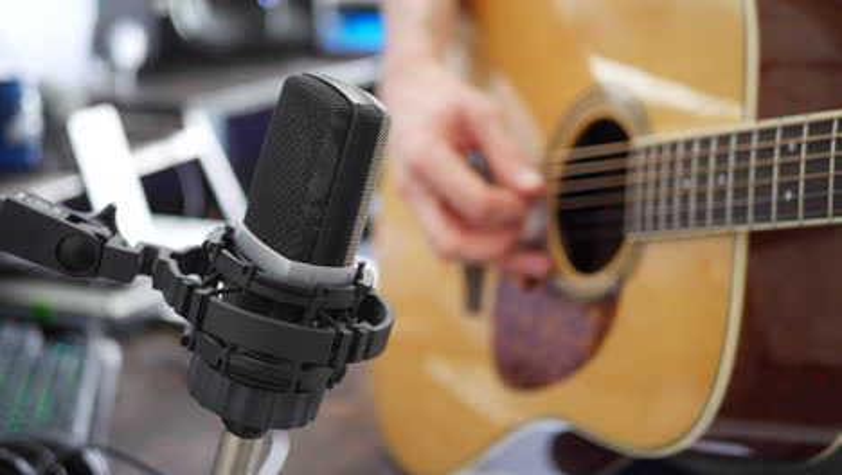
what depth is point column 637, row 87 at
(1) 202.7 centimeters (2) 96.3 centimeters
2
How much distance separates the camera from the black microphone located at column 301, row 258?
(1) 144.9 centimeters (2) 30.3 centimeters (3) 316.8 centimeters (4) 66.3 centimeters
4
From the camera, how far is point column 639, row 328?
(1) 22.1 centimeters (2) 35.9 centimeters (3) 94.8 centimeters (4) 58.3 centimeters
3
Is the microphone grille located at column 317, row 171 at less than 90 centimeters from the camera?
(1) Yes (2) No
1
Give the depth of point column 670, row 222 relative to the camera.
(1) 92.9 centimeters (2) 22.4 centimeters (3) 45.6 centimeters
1
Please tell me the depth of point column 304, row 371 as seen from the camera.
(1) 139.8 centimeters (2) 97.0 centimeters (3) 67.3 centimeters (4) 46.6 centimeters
3
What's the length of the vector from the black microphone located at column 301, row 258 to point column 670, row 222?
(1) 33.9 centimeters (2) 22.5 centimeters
1
